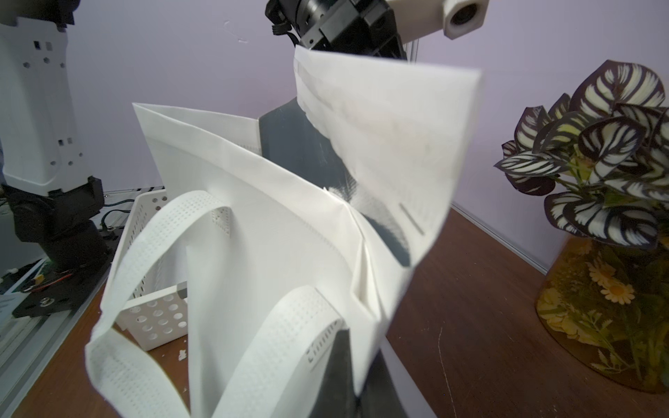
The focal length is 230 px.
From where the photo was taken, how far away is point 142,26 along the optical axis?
1.582 ft

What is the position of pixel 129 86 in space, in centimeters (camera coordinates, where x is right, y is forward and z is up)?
(-47.9, 51.5, 25.5)

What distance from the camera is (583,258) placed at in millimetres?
268

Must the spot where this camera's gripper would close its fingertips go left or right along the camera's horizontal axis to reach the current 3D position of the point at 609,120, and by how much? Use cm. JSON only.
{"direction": "right", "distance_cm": 19.5}

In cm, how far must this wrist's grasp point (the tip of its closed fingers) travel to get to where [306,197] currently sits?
5.8

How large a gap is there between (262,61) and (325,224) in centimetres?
61.9

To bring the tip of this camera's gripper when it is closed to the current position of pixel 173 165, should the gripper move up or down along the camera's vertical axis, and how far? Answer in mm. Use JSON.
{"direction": "up", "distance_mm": 79}

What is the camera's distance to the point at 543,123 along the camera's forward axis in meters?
0.233

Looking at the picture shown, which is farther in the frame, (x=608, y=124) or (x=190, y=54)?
(x=190, y=54)

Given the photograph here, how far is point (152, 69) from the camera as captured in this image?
516mm

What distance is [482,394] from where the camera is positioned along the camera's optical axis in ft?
0.842

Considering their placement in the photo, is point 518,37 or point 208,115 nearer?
point 208,115

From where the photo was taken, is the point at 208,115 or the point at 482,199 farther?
the point at 482,199

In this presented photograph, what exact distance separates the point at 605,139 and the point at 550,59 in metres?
0.303

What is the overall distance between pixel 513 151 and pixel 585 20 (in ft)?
0.872

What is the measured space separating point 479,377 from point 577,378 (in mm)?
111

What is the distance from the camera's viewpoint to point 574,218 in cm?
20.0

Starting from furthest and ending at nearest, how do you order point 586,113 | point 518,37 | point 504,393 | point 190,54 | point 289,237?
point 190,54, point 518,37, point 504,393, point 586,113, point 289,237

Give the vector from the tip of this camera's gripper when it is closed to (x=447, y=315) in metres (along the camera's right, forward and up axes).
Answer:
(0.148, 0.251, -0.094)

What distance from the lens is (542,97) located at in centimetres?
39.9

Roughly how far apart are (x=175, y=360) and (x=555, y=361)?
18.18 inches

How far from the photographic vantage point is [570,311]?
290 millimetres

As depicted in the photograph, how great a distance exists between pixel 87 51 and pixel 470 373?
0.846 meters

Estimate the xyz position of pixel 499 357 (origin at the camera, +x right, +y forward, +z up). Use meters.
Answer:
(0.190, 0.291, -0.170)

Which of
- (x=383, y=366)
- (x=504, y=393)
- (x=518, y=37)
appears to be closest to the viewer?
(x=383, y=366)

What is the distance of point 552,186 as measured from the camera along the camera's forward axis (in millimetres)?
227

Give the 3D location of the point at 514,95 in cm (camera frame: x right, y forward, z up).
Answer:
(31.7, 44.1, 20.2)
